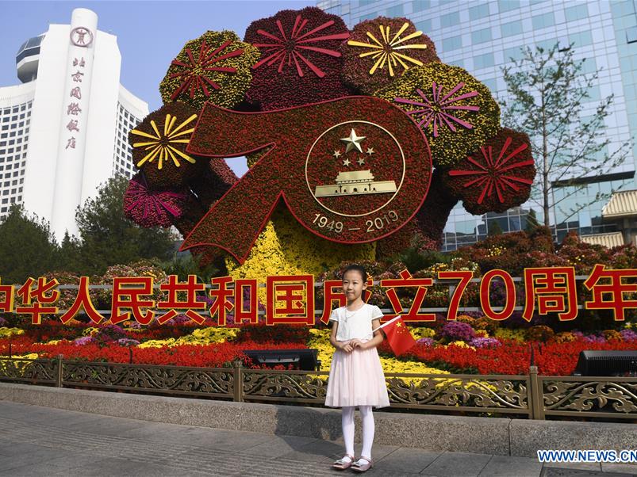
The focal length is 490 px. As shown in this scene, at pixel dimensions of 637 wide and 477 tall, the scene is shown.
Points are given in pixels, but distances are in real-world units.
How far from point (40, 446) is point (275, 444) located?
2080 millimetres

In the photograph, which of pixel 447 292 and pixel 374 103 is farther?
pixel 374 103

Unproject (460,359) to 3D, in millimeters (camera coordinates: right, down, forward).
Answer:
(1720, 1467, 5998)

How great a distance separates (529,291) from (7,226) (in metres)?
27.4

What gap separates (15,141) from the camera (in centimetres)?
7206

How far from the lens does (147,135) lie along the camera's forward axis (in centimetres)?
1322

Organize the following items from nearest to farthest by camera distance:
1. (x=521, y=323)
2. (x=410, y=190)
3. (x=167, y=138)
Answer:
(x=521, y=323) < (x=410, y=190) < (x=167, y=138)

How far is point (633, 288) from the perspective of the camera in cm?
802

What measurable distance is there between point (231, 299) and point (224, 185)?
552cm

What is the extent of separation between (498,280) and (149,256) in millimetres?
21330

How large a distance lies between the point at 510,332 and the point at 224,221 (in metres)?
6.75

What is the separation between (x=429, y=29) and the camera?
4070cm

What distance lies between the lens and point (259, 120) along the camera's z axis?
1216 centimetres

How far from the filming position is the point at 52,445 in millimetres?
4297

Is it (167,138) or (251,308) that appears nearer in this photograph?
(251,308)

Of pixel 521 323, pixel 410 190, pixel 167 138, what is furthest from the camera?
pixel 167 138

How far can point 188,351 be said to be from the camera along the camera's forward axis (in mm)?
7434

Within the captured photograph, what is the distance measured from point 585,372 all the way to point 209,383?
12.5ft

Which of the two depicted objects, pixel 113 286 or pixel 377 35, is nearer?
pixel 113 286

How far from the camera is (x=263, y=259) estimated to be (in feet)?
38.7

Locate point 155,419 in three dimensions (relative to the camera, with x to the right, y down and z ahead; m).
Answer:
(-1.77, 1.96, 5.27)

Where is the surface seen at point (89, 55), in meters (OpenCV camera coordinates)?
(-28.61, -22.92, 60.44)

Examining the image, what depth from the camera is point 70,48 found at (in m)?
60.1
